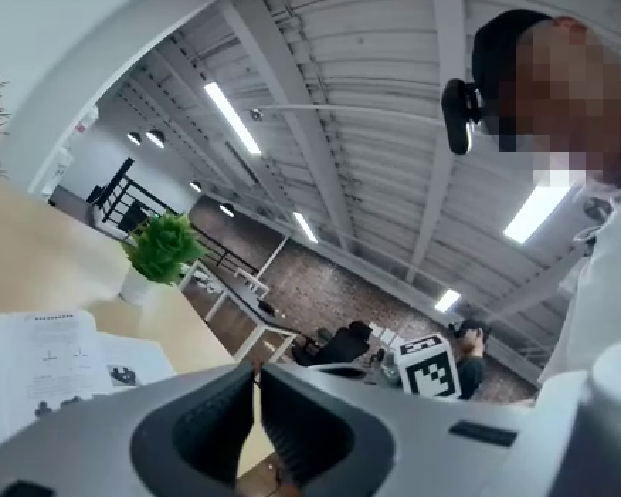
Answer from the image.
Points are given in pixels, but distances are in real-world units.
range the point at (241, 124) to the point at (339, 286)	143 inches.
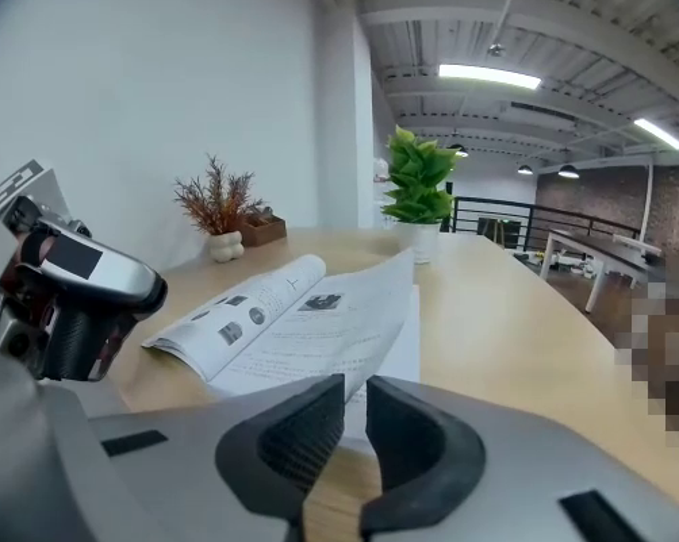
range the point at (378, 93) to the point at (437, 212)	148 inches.
